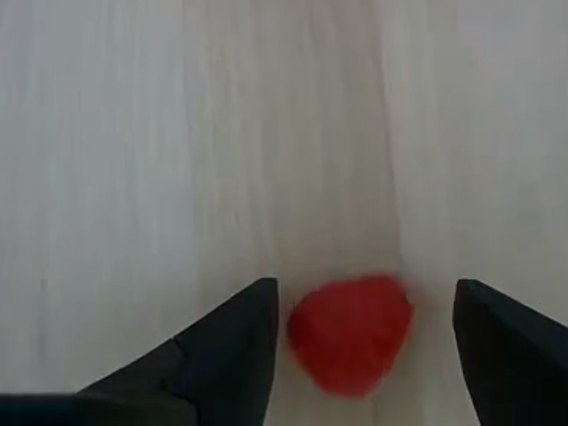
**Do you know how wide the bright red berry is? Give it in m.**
It's about 0.031 metres across.

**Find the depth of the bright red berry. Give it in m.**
Looks like 0.110 metres.

